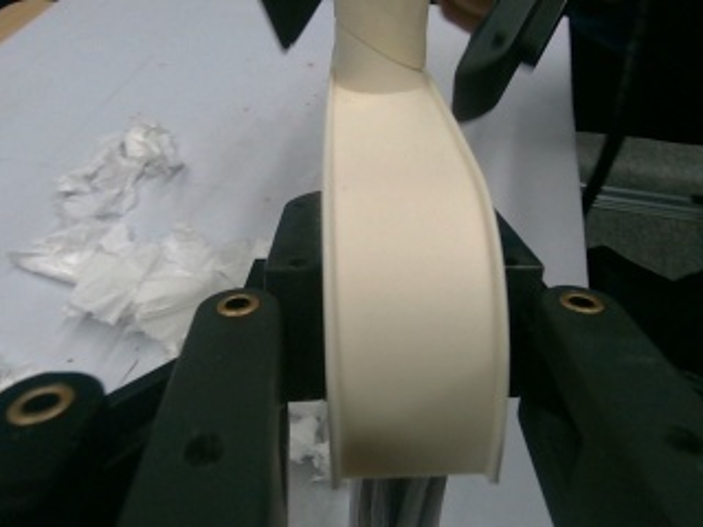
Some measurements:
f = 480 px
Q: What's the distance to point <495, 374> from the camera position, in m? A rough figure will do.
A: 0.07 metres
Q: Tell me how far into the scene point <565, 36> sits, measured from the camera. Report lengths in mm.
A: 421 millimetres
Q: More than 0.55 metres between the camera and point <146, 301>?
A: No
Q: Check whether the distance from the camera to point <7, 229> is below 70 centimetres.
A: Yes
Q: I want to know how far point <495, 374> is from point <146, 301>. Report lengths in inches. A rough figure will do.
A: 8 inches
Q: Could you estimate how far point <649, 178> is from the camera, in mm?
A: 1139 millimetres
